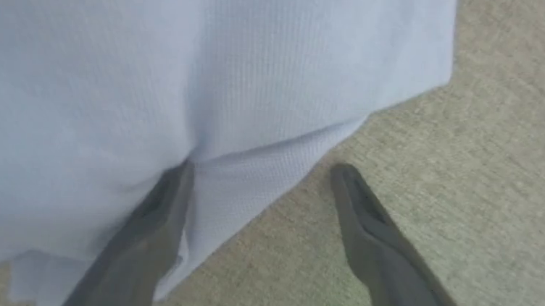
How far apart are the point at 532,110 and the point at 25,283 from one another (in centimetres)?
14.9

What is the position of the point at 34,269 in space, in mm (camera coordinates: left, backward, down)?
(63, -91, 31)

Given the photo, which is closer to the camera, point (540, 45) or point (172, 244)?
point (172, 244)

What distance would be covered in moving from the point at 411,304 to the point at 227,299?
0.05 metres

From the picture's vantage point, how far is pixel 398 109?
9.9 cm

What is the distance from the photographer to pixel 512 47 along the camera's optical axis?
104 mm

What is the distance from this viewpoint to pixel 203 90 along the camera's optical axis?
0.283ft

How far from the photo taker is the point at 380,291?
0.249ft

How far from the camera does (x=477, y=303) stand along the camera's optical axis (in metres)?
0.11

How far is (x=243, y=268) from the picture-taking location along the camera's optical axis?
0.314ft

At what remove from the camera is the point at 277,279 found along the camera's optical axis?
97 mm

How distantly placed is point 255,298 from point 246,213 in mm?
23

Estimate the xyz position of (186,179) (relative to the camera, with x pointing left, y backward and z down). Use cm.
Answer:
(2.2, -9.3, 0.7)

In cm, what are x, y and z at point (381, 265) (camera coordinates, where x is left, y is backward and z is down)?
(-2.2, -7.6, 2.3)

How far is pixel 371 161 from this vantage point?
99mm

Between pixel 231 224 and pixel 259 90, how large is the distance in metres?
0.04

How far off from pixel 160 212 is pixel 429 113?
75mm

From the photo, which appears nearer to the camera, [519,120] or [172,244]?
[172,244]

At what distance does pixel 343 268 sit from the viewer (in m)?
0.10

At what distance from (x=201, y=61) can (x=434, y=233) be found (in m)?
0.08
